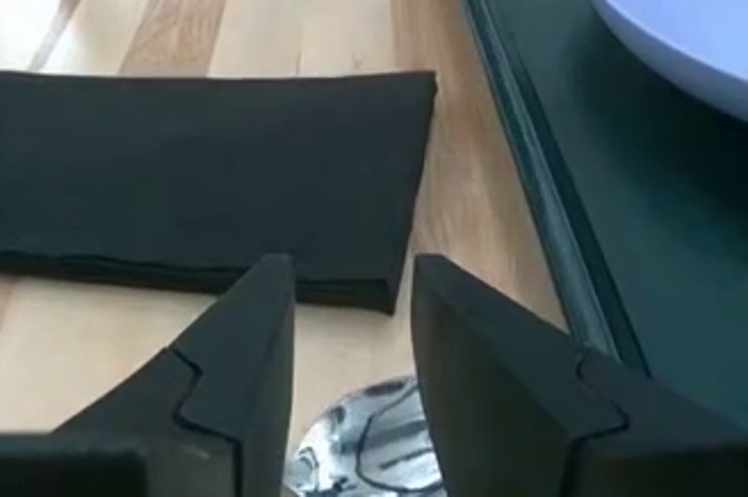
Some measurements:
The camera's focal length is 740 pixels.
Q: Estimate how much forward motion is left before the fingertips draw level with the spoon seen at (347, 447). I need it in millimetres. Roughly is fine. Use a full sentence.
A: For the fingertips to be even with the spoon seen at (347, 447), the arm must advance 60 millimeters.
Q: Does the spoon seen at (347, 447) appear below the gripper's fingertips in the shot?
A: Yes.
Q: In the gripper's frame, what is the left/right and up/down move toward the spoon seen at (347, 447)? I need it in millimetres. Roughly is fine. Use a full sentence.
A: The sideways and vertical offset from the gripper's axis to the spoon seen at (347, 447) is 7 millimeters right and 86 millimeters down.
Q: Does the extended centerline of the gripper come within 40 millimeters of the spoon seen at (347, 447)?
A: No.
